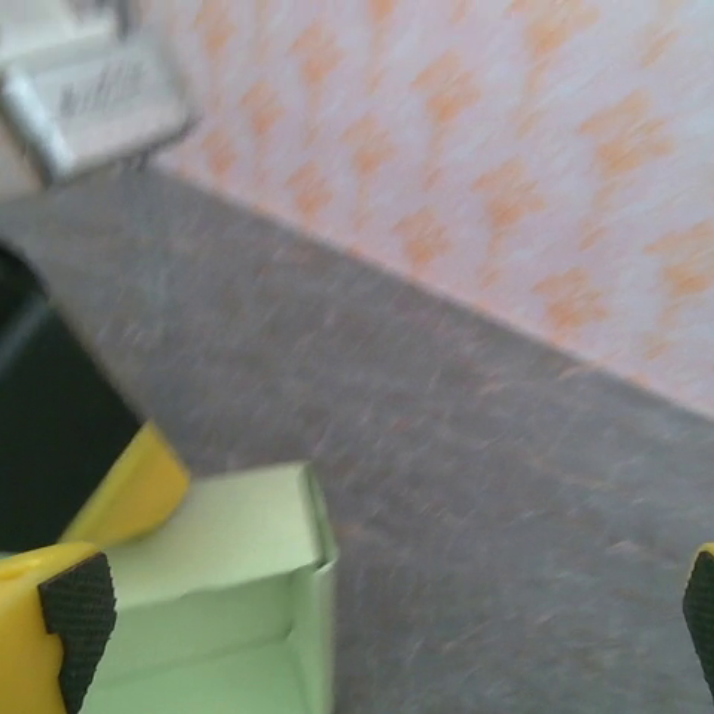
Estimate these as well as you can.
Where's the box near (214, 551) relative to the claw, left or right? Relative to my fingers, the box near (214, 551) is on my left.
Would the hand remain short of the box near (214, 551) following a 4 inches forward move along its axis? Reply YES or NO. NO
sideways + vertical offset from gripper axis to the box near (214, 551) The alignment correction needed for the box near (214, 551) in the end effector's frame is 2.0 inches to the left and 1.9 inches down.
